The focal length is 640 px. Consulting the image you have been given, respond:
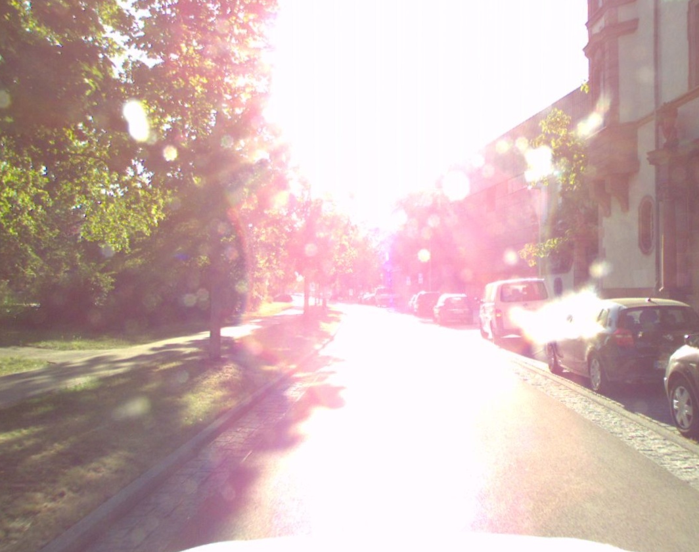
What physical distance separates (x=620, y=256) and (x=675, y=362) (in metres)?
15.7

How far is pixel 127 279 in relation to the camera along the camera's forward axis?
885 inches

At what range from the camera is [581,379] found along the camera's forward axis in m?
10.7

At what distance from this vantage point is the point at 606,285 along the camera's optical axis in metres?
22.3

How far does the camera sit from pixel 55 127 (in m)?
5.19

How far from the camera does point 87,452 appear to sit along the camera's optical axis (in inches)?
226

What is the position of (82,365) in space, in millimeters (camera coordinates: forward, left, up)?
(12335, 4997, -1668)

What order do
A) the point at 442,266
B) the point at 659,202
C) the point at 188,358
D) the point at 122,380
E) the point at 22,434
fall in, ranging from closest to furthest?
the point at 22,434, the point at 122,380, the point at 188,358, the point at 659,202, the point at 442,266

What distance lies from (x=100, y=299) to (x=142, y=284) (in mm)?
2870

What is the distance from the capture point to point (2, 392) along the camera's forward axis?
8.97 metres

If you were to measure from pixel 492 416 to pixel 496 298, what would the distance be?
12113 mm

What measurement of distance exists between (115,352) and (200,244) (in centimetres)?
2602

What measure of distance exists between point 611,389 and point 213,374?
6360 millimetres

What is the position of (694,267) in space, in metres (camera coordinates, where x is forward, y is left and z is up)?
(16.74, -9.38, 0.20)

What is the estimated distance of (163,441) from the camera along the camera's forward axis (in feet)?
20.7

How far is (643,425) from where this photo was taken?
7.10 m

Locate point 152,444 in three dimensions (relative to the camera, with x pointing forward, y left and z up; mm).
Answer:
(6181, 1867, -1598)

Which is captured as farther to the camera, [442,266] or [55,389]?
[442,266]

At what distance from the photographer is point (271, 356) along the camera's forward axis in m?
14.4

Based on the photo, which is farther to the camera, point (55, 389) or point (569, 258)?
point (569, 258)

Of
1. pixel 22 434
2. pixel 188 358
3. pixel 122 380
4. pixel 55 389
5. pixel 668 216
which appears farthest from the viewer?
pixel 668 216

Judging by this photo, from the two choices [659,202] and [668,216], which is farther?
[659,202]

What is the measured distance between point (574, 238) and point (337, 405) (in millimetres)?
23786
